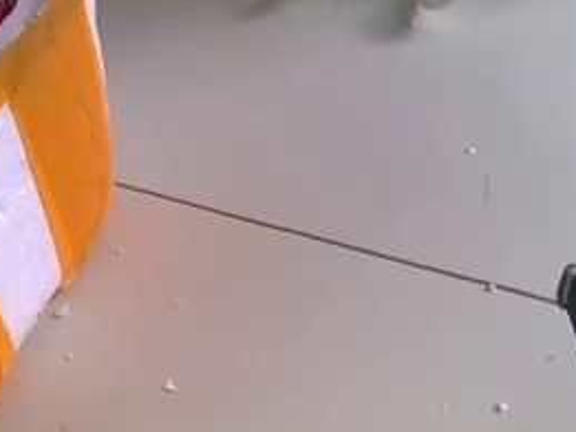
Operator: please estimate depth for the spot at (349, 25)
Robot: 410 mm
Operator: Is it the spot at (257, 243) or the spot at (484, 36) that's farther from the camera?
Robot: the spot at (484, 36)
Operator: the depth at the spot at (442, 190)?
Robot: 330 mm
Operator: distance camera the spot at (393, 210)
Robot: 324 mm
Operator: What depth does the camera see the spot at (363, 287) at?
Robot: 299 mm
